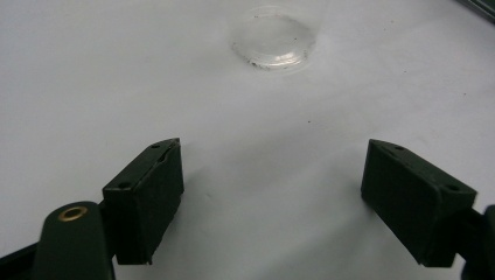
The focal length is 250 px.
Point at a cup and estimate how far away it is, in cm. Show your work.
Location: (273, 26)
Opposite edges: (229, 35), (315, 35)
Span in pixels = 315 - 229 = 86 px
Physical span ~ 5.1 cm
Distance = focal length * physical span / span in pixels = 250 * 5.1 / 86 = 14.8 cm
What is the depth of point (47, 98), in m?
0.127
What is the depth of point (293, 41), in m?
0.146
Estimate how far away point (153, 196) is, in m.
0.069
